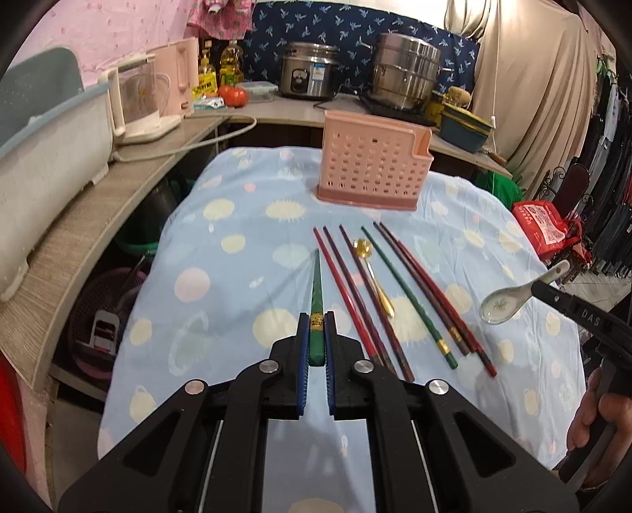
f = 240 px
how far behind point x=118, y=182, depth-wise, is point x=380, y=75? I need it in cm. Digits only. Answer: 41.4
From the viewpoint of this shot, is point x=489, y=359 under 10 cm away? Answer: no
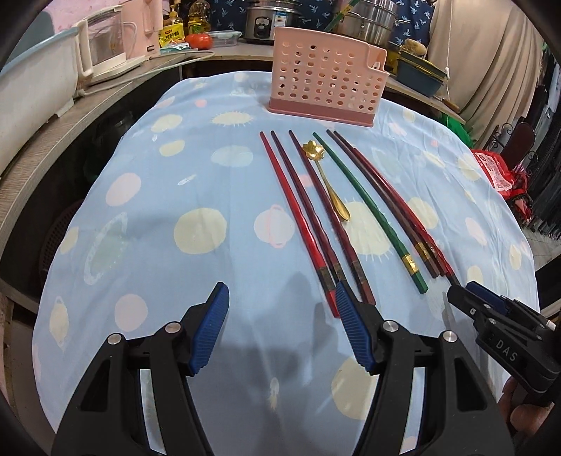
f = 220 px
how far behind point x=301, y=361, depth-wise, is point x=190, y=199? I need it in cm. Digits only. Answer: 6.9
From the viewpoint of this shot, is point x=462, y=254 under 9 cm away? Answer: no
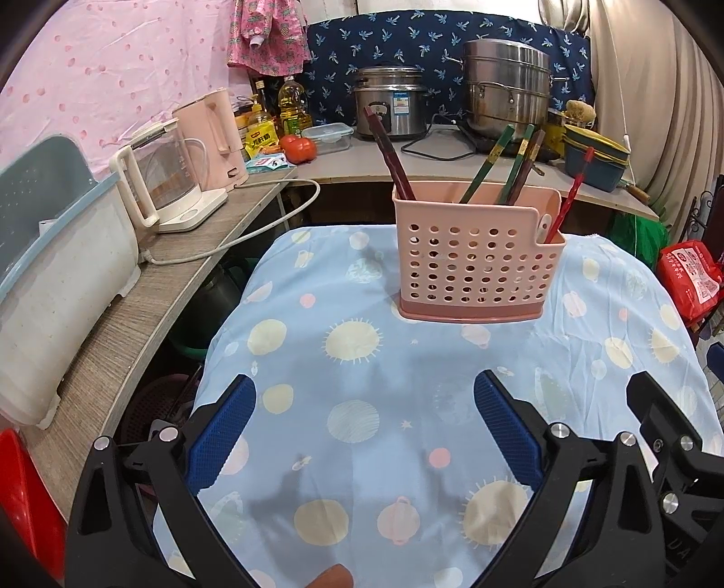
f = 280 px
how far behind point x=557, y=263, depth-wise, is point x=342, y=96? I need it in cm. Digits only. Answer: 71.1
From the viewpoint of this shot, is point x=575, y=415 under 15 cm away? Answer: no
